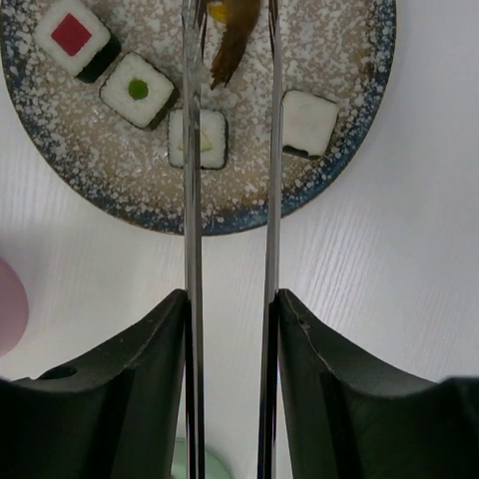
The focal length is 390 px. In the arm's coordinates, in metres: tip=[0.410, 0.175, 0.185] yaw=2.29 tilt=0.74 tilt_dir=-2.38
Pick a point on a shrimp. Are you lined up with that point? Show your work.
Shrimp: pixel (225, 67)
Going straight down, the gripper lands at: (241, 241)
Gap right in the image ≈ -0.012 m
Gap up in the image ≈ 0.129 m
Image right, in the arm's axes = (cos(yaw), sin(yaw)) = (cos(2.29), sin(2.29)) = (-0.659, 0.752)
Image up, in the arm's axes = (-sin(yaw), cos(yaw)) = (-0.752, -0.659)
Move = gap right * image right + gap up * image up = -0.012 * (-0.659, 0.752) + 0.129 * (-0.752, -0.659) = (-0.089, -0.094) m
Goal = tip + move = (0.410, 0.175) + (-0.089, -0.094) = (0.321, 0.081) m
Length of the move = sqrt((-0.089)^2 + (-0.094)^2) = 0.129 m
Lined up (within 0.02 m)? 0.129 >= 0.02, so no
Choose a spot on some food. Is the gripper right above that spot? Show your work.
Food: pixel (136, 90)
Going straight down, the gripper lands at: (241, 241)
Gap right in the image ≈ -0.072 m
Gap up in the image ≈ 0.109 m
Image right, in the arm's axes = (cos(yaw), sin(yaw)) = (cos(2.29), sin(2.29)) = (-0.659, 0.752)
Image up, in the arm's axes = (-sin(yaw), cos(yaw)) = (-0.752, -0.659)
Move = gap right * image right + gap up * image up = -0.072 * (-0.659, 0.752) + 0.109 * (-0.752, -0.659) = (-0.035, -0.126) m
Goal = tip + move = (0.410, 0.175) + (-0.035, -0.126) = (0.375, 0.049) m
Length of the move = sqrt((-0.035)^2 + (-0.126)^2) = 0.131 m
Lined up (within 0.02 m)? 0.131 >= 0.02, so no
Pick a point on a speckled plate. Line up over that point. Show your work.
Speckled plate: pixel (337, 42)
Going straight down, the gripper lands at: (241, 241)
Gap right in the image ≈ 0.068 m
Gap up in the image ≈ 0.146 m
Image right, in the arm's axes = (cos(yaw), sin(yaw)) = (cos(2.29), sin(2.29)) = (-0.659, 0.752)
Image up, in the arm's axes = (-sin(yaw), cos(yaw)) = (-0.752, -0.659)
Move = gap right * image right + gap up * image up = 0.068 * (-0.659, 0.752) + 0.146 * (-0.752, -0.659) = (-0.155, -0.045) m
Goal = tip + move = (0.410, 0.175) + (-0.155, -0.045) = (0.255, 0.130) m
Length of the move = sqrt((-0.155)^2 + (-0.045)^2) = 0.161 m
Lined up before moving (within 0.02 m)? 0.161 >= 0.02, so no
